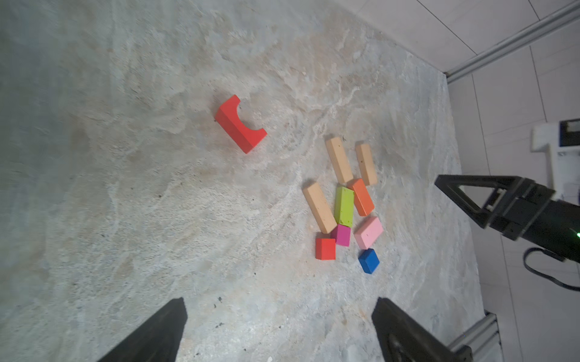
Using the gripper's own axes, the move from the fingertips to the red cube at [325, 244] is 7.3 centimeters right, 11.9 centimeters down and 18.3 centimeters forward.
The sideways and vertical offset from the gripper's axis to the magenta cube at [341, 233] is 10.5 centimeters right and 11.6 centimeters down.
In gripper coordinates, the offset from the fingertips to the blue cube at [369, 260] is 16.2 centimeters right, 17.2 centimeters down and 20.5 centimeters forward.
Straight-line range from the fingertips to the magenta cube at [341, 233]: 25.8 centimeters.
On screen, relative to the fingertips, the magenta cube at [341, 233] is higher.
